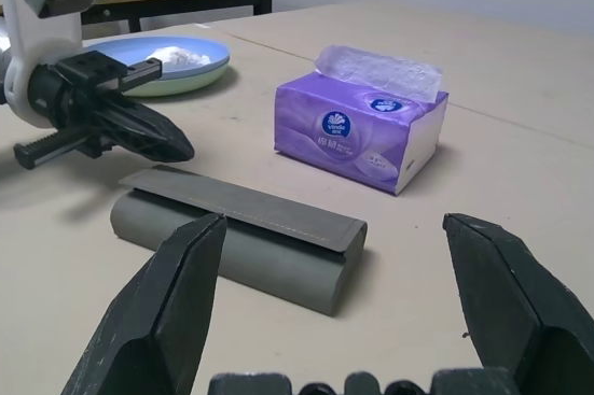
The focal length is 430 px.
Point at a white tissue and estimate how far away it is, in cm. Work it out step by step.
Location: (411, 80)
Edges: (319, 55), (439, 87)
Size in pixels = sqrt((439 - 319)**2 + (87 - 55)**2) = 124 px
Real size ~ 10.6 cm
Depth = focal length * real size / size in pixels = 430 * 10.6 / 124 = 36.8 cm
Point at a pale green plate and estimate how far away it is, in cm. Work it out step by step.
Location: (160, 88)
Edges: (133, 95), (222, 73)
Size in pixels = sqrt((222 - 133)**2 + (95 - 73)**2) = 92 px
Real size ~ 11.1 cm
Depth = focal length * real size / size in pixels = 430 * 11.1 / 92 = 51.9 cm
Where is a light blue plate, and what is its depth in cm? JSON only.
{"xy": [130, 51], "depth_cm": 60.5}
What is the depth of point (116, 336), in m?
0.08
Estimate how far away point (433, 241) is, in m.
0.29
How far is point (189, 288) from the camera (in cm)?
9.6
